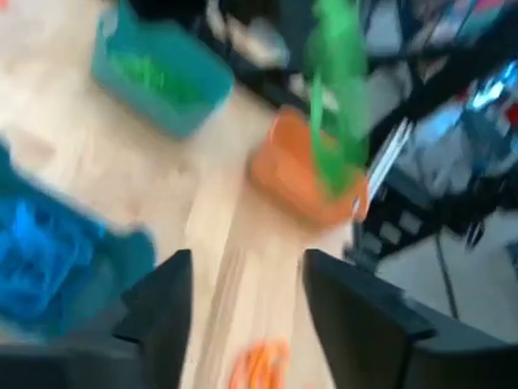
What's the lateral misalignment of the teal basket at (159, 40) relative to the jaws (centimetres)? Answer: Left by 8 cm
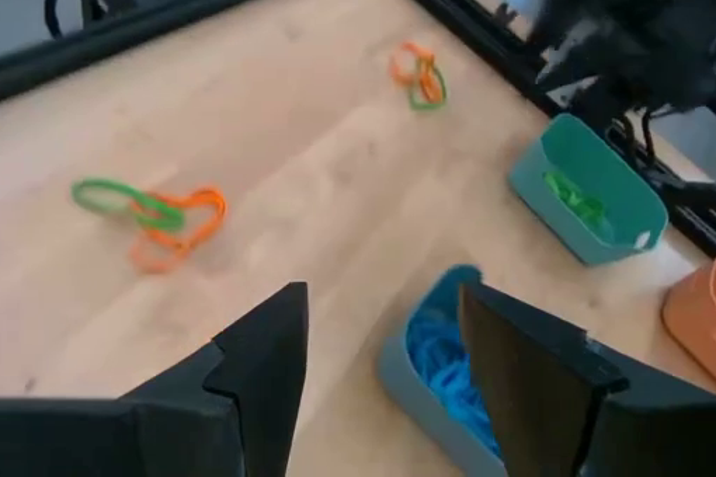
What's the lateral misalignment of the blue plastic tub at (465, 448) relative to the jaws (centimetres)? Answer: Right by 7 cm
